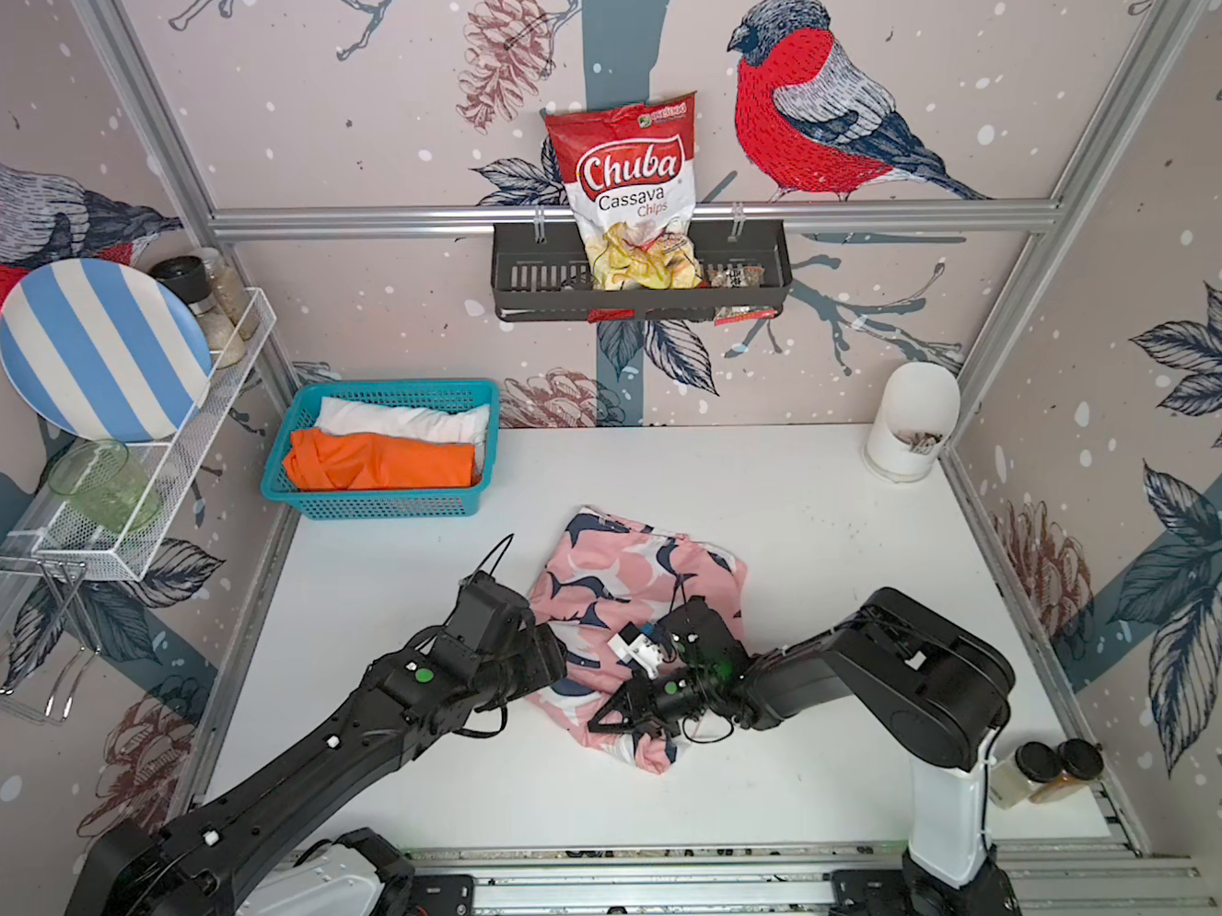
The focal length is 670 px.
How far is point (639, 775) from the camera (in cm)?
82.5
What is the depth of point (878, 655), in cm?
54.4
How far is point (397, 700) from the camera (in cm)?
56.0
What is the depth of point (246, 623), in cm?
104.9
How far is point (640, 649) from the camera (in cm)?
89.3
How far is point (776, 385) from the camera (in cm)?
123.3
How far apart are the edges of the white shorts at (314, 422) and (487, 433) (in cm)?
30.2
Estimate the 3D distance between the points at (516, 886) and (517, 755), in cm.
14.9
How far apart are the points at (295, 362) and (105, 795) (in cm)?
69.6
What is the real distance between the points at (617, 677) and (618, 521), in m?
0.271
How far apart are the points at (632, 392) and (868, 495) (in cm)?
45.4
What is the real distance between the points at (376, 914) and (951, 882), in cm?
54.7
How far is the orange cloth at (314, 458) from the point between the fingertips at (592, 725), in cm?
61.0
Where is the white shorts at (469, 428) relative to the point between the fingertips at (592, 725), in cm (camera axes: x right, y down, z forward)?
-21.1, -41.1, 26.4
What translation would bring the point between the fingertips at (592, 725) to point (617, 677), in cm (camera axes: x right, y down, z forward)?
3.4, -5.1, 4.4
